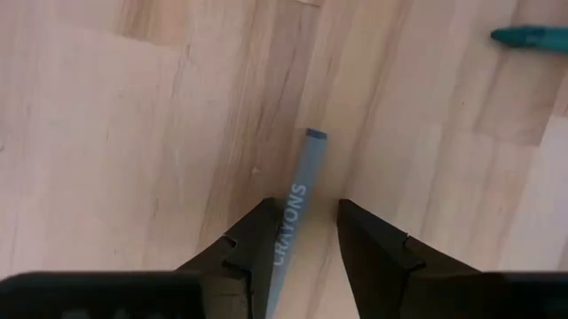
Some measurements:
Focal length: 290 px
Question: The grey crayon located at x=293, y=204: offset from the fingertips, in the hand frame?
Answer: Left by 6 millimetres, up by 7 millimetres, back by 7 millimetres

